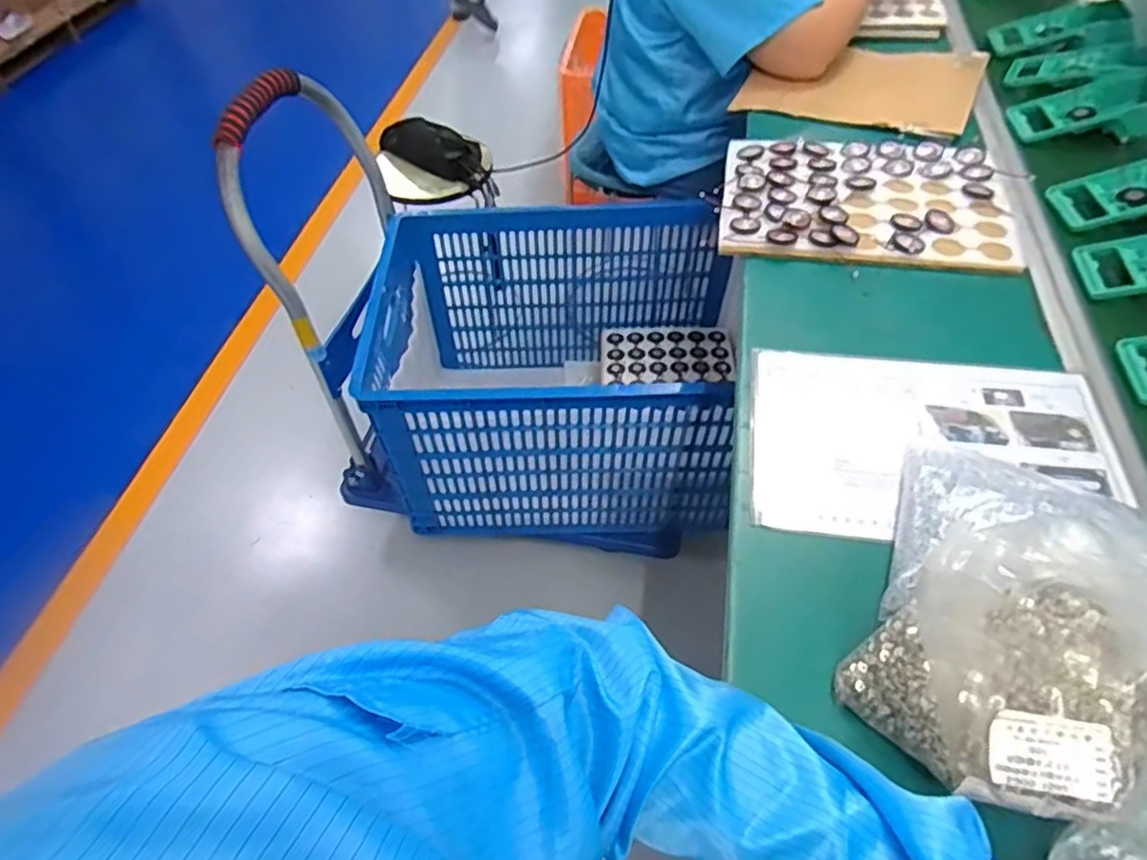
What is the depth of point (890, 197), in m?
0.786
